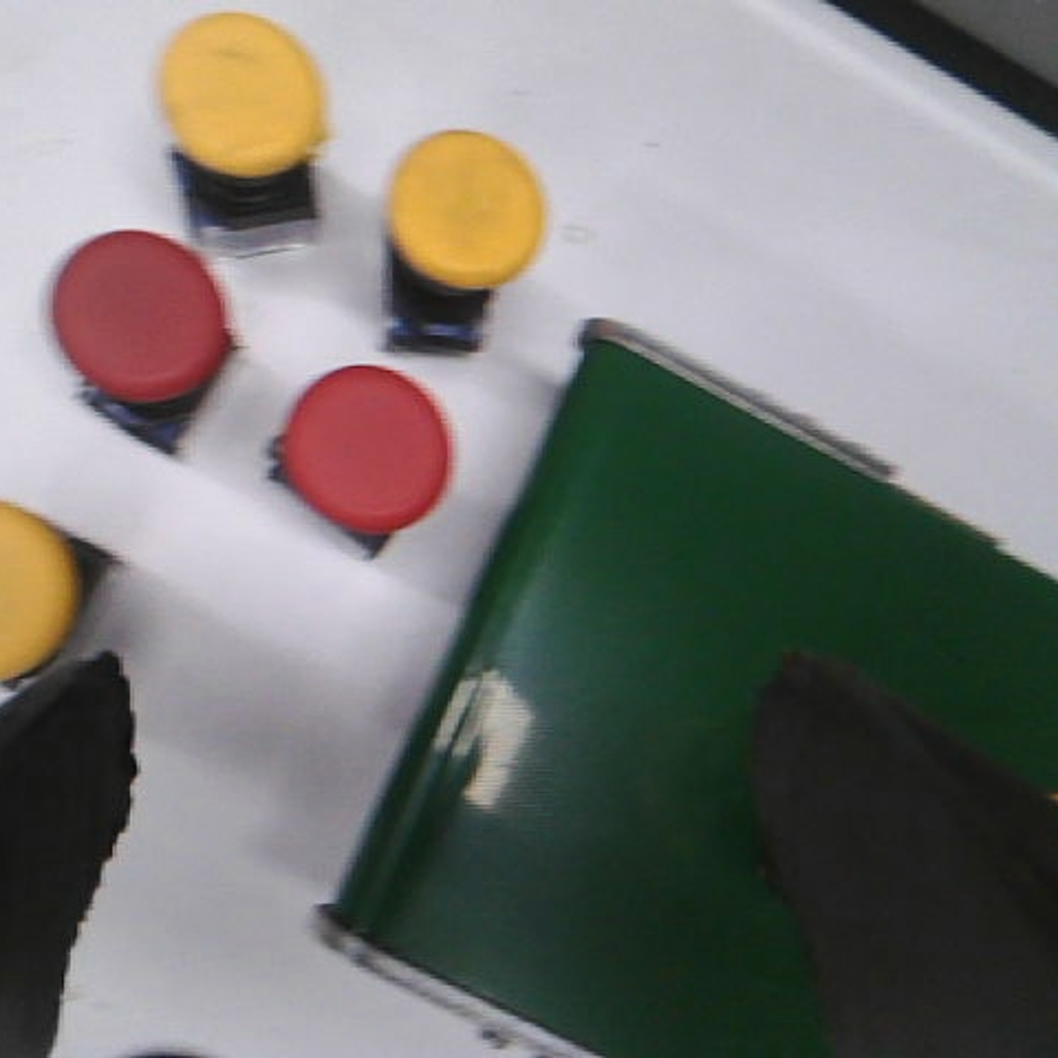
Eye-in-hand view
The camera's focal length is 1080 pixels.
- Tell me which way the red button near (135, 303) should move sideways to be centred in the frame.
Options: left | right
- right
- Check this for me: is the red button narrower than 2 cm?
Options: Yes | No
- No
